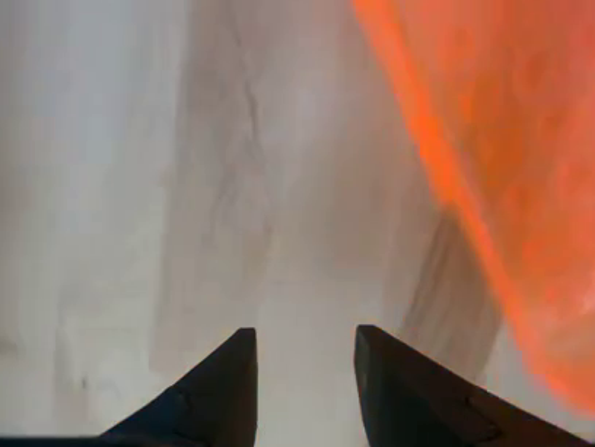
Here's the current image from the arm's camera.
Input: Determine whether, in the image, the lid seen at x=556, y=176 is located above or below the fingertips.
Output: above
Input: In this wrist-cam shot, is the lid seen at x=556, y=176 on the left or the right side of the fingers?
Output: right
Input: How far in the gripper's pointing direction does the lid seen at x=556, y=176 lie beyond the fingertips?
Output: around 5.9 cm
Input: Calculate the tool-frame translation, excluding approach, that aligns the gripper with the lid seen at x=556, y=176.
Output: 8.4 cm to the right, 3.1 cm up
